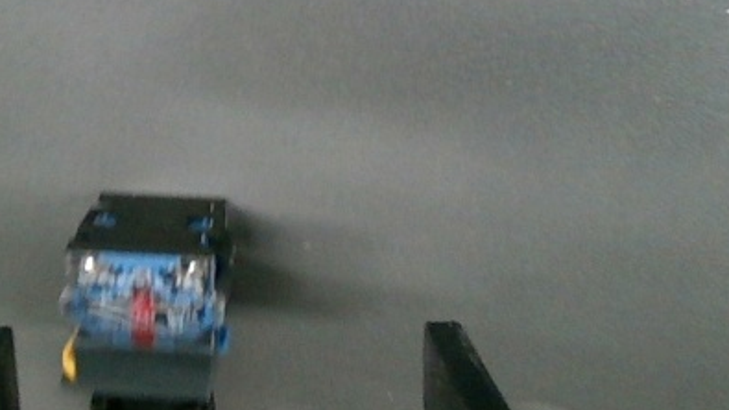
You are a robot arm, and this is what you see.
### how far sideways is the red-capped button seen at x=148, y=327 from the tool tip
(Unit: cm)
left: 1.7

